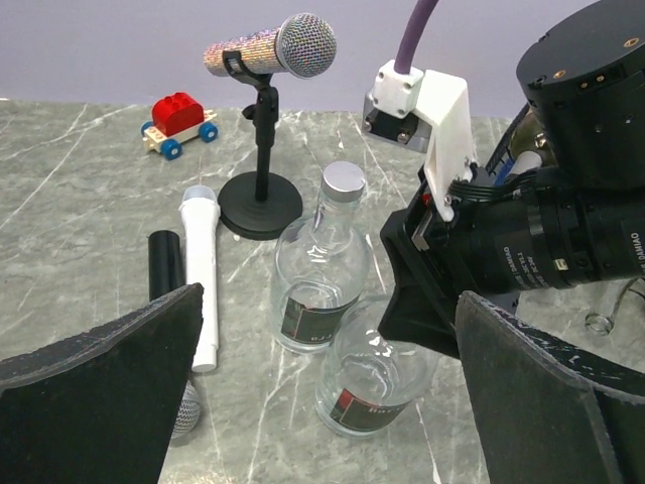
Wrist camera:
the bottle near column 321, row 259 - width - 9 cm
distance from camera to the bottle near column 321, row 259 - 39 cm
